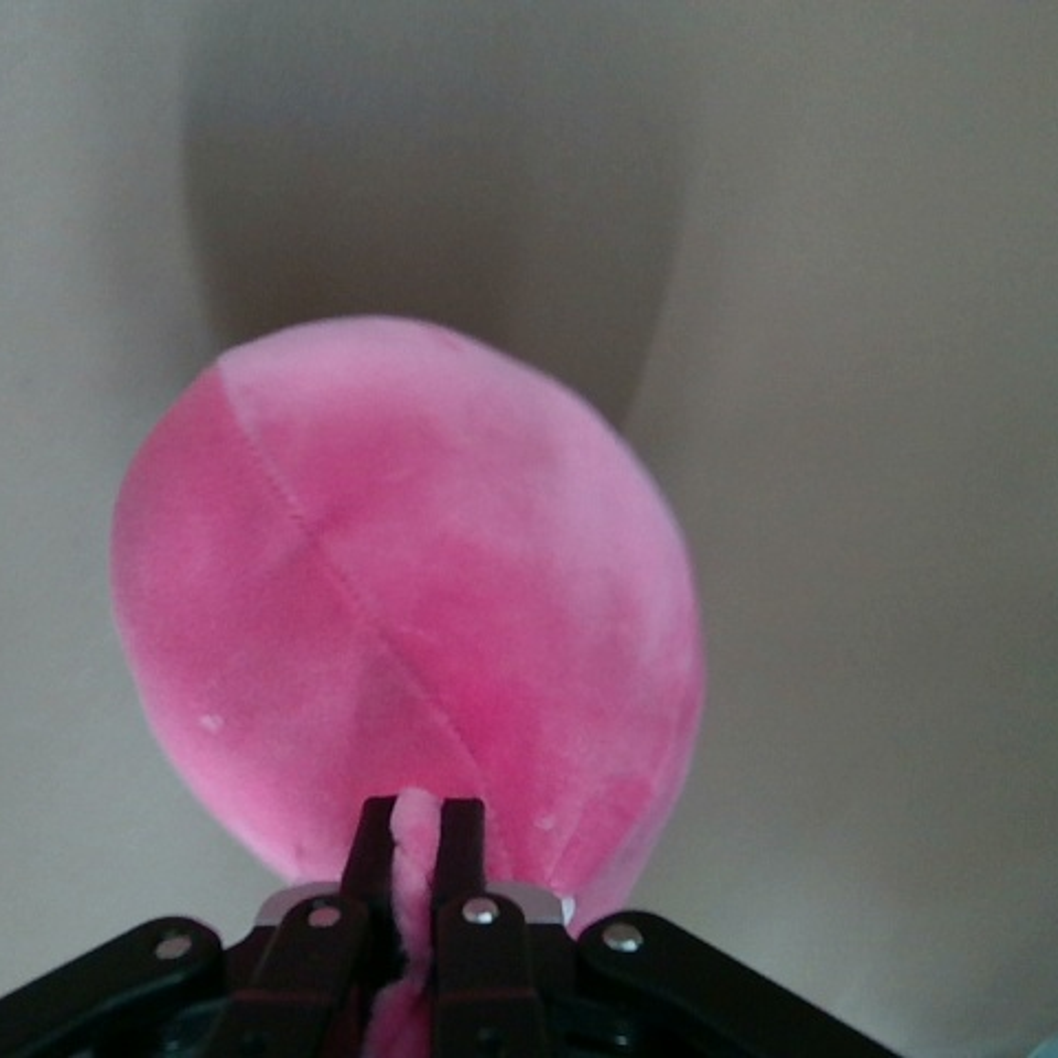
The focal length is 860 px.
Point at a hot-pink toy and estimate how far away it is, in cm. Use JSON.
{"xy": [402, 574], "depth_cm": 17.6}
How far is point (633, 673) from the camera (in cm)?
17.4
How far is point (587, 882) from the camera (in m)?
0.150
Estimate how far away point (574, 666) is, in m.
0.171
